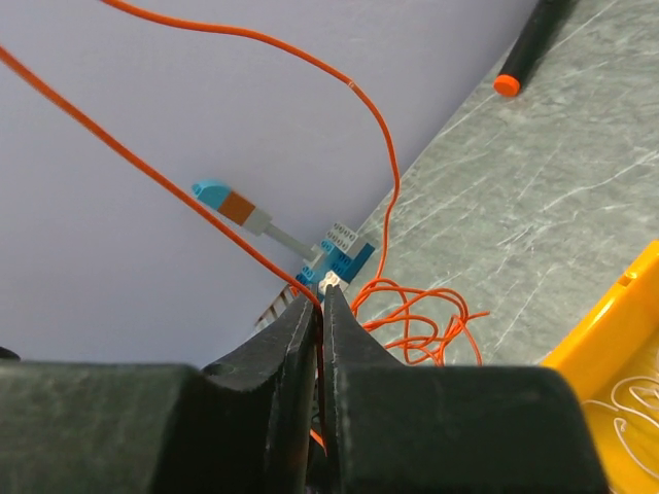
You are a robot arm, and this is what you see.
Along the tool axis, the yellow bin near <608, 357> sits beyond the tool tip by 4.5 centimeters.
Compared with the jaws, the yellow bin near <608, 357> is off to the right.
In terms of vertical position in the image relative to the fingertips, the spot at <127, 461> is further down.
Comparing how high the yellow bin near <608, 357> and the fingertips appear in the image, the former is lower.
